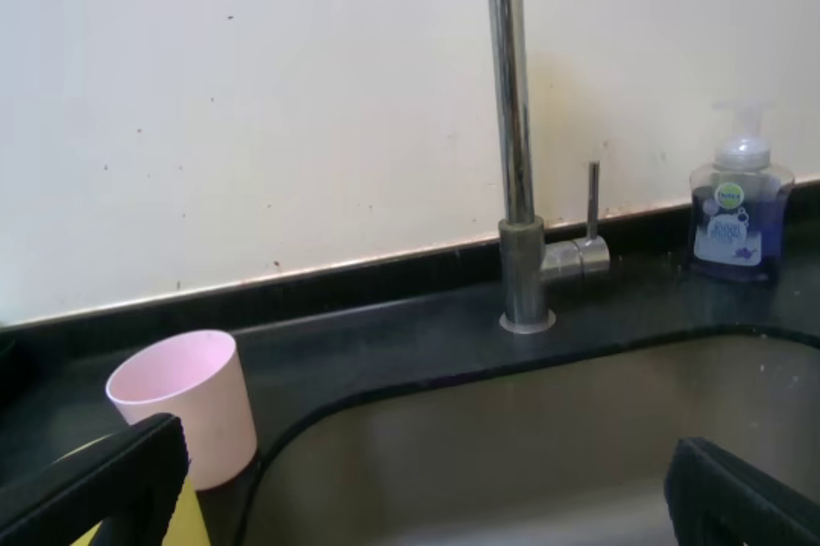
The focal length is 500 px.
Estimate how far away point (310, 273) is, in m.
0.517
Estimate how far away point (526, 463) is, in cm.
41.1
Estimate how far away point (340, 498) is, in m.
0.370
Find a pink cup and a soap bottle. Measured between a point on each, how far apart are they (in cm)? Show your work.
Pink cup: at (173, 373), depth ≈ 34.0 cm
Soap bottle: at (740, 184), depth ≈ 45.8 cm
Offset in the image plane ≈ 48.9 cm
Depth offset = 45.8 - 34.0 = 11.8 cm
Distance = √(offset in the image plane² + depth offset²) = √(48.9² + 11.8²) = 50.3 cm
